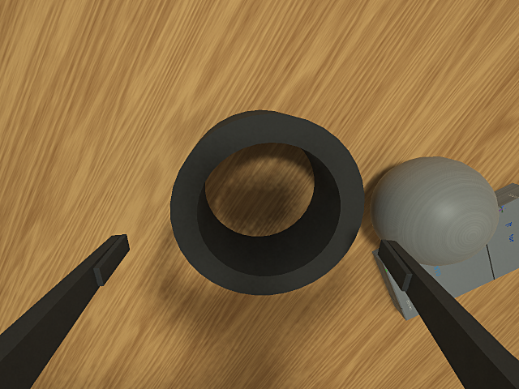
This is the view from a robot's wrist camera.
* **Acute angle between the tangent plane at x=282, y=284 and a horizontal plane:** 0°
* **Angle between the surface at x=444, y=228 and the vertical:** 67°
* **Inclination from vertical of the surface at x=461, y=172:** 28°
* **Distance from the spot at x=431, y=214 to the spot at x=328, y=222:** 0.052 meters
